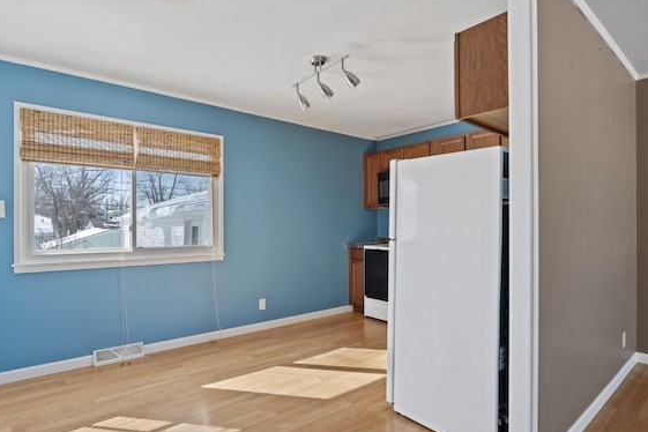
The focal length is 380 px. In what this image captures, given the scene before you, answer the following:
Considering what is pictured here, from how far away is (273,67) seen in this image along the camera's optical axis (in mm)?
2989

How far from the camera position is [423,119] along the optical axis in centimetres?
445

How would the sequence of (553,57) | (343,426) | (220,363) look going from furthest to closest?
(220,363), (343,426), (553,57)

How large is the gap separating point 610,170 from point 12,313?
4.38 meters

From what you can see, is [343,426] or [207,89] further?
[207,89]

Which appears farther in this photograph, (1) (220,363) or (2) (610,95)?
(1) (220,363)

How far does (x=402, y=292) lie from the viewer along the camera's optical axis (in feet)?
7.61

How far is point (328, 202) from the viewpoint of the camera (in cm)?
492

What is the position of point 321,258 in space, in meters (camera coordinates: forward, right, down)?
(4.81, -0.02, 0.54)

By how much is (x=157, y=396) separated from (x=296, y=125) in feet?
10.4

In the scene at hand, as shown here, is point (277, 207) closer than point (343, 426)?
No

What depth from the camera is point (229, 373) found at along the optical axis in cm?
299

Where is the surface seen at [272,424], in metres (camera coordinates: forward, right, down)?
(2.21, -0.30, 1.23)

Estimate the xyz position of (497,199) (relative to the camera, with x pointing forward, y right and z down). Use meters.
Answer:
(1.84, 0.86, -0.08)

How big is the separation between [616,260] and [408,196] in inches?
63.2

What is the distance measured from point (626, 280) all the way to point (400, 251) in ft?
6.28

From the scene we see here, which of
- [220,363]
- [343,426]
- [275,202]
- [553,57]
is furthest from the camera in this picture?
[275,202]

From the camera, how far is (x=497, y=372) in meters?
1.80

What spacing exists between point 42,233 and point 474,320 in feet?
10.6

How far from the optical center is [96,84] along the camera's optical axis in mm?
3266

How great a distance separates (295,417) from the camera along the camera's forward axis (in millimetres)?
2284

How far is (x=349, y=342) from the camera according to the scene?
12.2 ft

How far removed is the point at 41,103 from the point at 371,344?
3.44 meters
